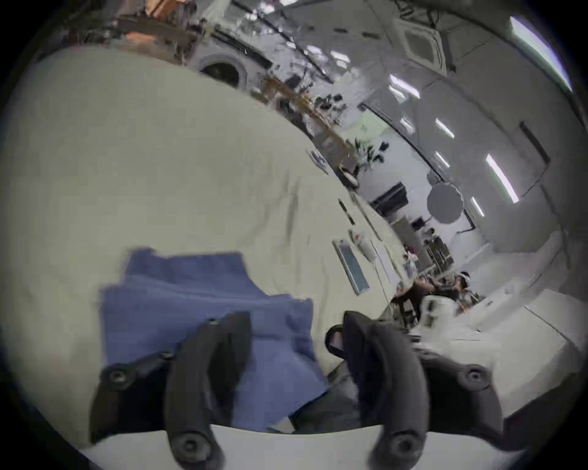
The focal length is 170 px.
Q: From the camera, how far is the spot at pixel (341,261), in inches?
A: That's 18in.
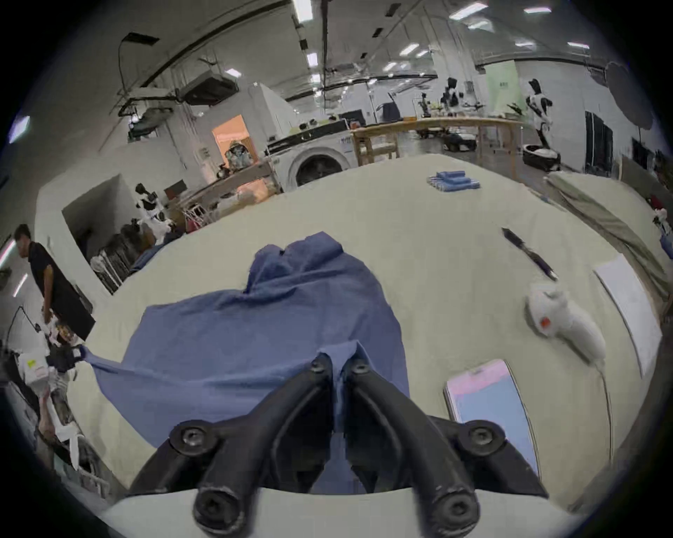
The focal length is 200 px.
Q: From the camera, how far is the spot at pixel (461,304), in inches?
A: That's 9in.
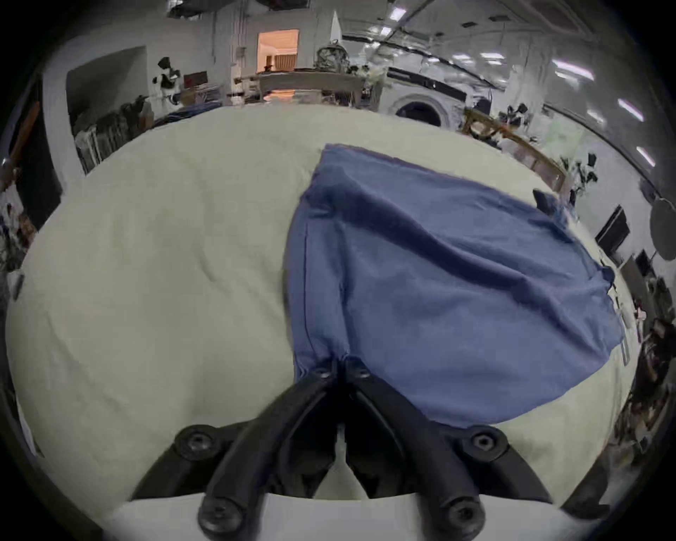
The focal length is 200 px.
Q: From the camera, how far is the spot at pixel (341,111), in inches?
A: That's 22in.
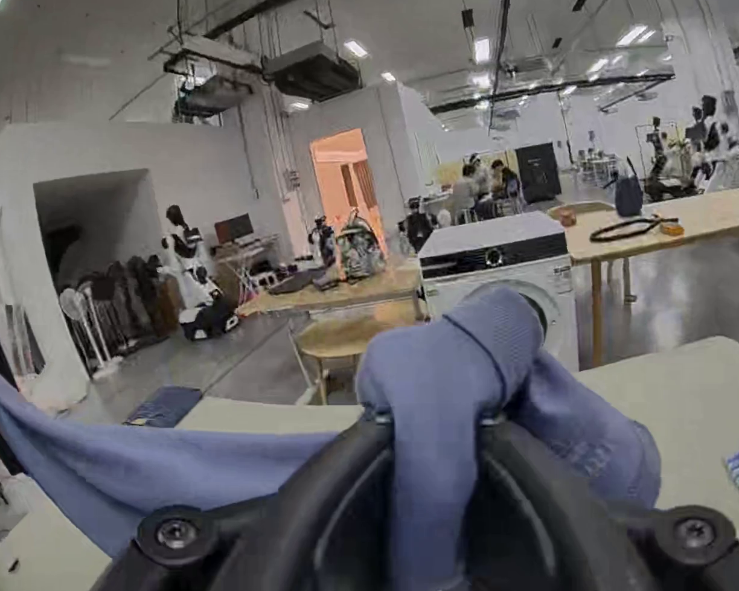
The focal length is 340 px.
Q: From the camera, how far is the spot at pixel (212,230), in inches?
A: That's 216in.
